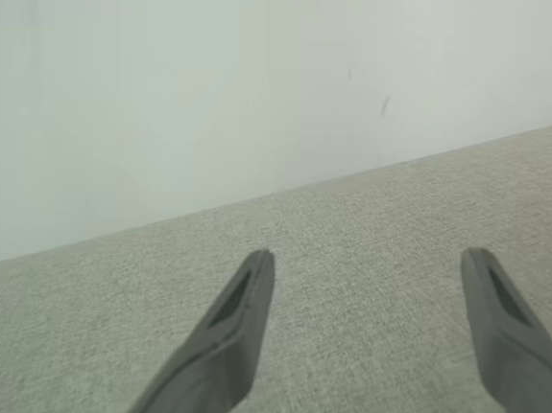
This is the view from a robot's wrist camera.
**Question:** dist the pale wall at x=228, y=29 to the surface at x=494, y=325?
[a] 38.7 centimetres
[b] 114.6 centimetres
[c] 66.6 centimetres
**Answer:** a

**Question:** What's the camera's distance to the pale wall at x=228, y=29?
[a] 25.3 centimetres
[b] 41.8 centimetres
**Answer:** b

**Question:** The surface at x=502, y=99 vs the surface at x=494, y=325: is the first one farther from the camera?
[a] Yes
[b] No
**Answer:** a

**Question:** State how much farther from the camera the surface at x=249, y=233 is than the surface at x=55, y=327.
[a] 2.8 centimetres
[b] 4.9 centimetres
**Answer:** b

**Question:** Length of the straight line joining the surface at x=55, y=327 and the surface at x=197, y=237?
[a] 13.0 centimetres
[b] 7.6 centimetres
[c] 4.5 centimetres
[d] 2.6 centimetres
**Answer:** b

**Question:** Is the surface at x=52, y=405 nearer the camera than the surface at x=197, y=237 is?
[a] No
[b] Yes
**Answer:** b

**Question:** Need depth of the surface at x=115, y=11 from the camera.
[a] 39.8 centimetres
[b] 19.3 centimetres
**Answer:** a

